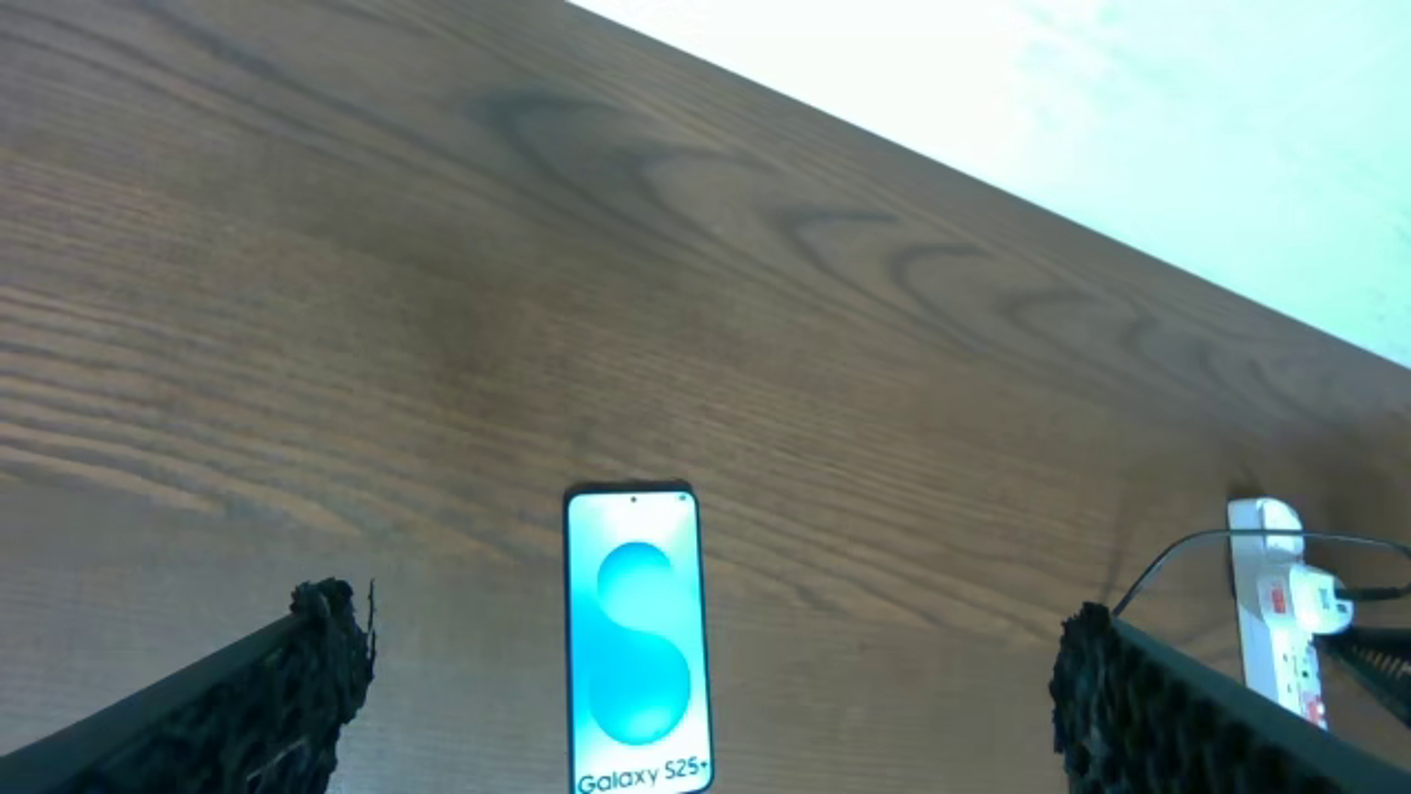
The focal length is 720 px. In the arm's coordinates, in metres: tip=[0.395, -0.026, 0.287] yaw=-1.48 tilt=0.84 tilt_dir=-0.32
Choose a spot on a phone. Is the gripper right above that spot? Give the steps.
Phone: at (633, 581)
Going straight down, the gripper lands at: (465, 624)
Error right in the image ≈ 0.082 m
Error up in the image ≈ 0.023 m
Image right, in the arm's axes = (cos(yaw), sin(yaw)) = (cos(-1.48), sin(-1.48)) = (0.091, -0.996)
Image up, in the arm's axes = (-sin(yaw), cos(yaw)) = (0.996, 0.091)
Move = error right × image right + error up × image up = 0.082 × (0.091, -0.996) + 0.023 × (0.996, 0.091) = (0.030, -0.080) m
New position = tip + move = (0.395, -0.026) + (0.030, -0.080) = (0.425, -0.106) m
Length of the move = √(0.030² + (-0.080)²) = 0.085 m
Lined up (within 0.02 m)? 0.085 ≥ 0.02, so no
